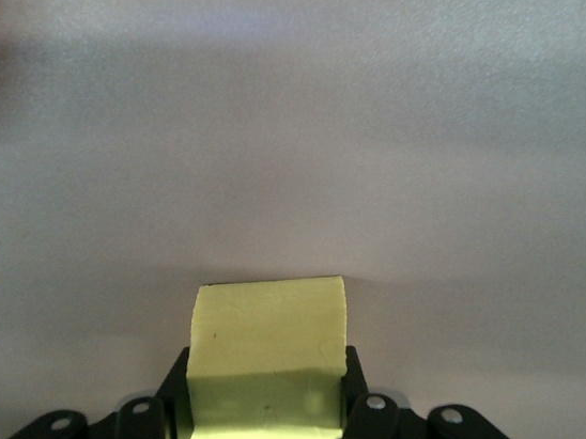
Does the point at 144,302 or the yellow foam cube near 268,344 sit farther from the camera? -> the point at 144,302
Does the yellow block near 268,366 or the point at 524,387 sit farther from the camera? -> the point at 524,387
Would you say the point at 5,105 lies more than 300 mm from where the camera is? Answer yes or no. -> no
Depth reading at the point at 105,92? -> 154 mm
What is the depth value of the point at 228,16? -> 144 mm
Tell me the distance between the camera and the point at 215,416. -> 147 mm
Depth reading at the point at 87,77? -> 152 mm
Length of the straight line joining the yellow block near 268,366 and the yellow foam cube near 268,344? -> 12 mm
